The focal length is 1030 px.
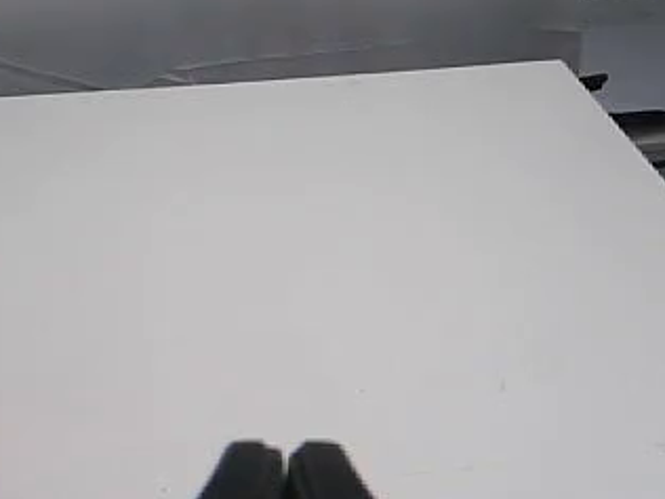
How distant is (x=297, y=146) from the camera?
0.590 metres

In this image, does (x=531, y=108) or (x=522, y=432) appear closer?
(x=522, y=432)

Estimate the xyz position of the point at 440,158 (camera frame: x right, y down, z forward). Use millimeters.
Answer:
(59, -49, 573)

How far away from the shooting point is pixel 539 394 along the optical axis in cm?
40.0

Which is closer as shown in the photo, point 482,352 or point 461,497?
point 461,497

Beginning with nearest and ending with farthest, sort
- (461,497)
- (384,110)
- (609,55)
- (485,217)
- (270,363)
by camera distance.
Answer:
(461,497), (270,363), (485,217), (384,110), (609,55)

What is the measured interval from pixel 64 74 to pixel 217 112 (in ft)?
0.662

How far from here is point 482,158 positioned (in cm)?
57.3

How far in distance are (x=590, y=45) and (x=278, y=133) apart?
0.326 meters

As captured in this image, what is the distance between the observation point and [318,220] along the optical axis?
20.28 inches

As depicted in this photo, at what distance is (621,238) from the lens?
498 mm

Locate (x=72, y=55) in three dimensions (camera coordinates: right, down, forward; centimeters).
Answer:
(-19.4, -14.5, 77.1)

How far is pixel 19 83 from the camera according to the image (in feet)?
2.545

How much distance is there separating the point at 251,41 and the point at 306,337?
1.330ft

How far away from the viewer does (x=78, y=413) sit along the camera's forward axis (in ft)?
1.279

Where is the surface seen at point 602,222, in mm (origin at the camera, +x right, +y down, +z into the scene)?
(130, -13, 511)

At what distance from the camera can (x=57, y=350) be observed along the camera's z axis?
0.424 meters

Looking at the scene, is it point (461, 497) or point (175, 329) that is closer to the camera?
point (461, 497)

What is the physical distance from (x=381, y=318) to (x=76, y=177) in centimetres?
21.0

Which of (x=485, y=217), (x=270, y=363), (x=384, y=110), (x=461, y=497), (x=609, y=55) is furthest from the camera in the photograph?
(x=609, y=55)

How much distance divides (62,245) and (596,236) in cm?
25.6

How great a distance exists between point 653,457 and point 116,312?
0.737 ft

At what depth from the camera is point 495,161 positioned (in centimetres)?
57.0
